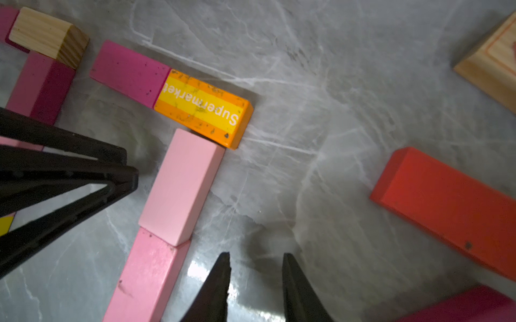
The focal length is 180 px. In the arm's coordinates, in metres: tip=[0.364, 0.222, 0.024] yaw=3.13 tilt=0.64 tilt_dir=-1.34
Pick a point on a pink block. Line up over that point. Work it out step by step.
Pink block: at (148, 275)
Spot straight below the gripper: (261, 254)
Offset right in the image ≈ -0.064 m
Offset up in the image ≈ -0.011 m
Image right, in the arm's axes = (cos(yaw), sin(yaw)) = (cos(3.13), sin(3.13)) = (-1.000, 0.012)
Image up, in the arm's axes = (-sin(yaw), cos(yaw)) = (-0.012, -1.000)
Move = offset right * image right + offset up * image up = -0.064 * (-1.000, 0.012) + (-0.011) * (-0.012, -1.000) = (0.064, 0.010) m
Goal = tip + move = (0.364, 0.222) + (0.064, 0.010) = (0.428, 0.232) m
Length of the move = sqrt(0.064^2 + 0.010^2) = 0.065 m
Lined up already (within 0.02 m)? 0.065 >= 0.02, so no
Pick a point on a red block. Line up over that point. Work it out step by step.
Red block: at (447, 206)
Spot straight below the gripper: (261, 254)
Offset right in the image ≈ 0.089 m
Offset up in the image ≈ 0.029 m
Image right, in the arm's axes = (cos(yaw), sin(yaw)) = (cos(3.13), sin(3.13)) = (-1.000, 0.012)
Image up, in the arm's axes = (-sin(yaw), cos(yaw)) = (-0.012, -1.000)
Move = offset right * image right + offset up * image up = 0.089 * (-1.000, 0.012) + 0.029 * (-0.012, -1.000) = (-0.089, -0.028) m
Goal = tip + move = (0.364, 0.222) + (-0.089, -0.028) = (0.275, 0.194) m
Length of the move = sqrt((-0.089)^2 + (-0.028)^2) = 0.093 m
Lined up already (within 0.02 m)? 0.093 >= 0.02, so no
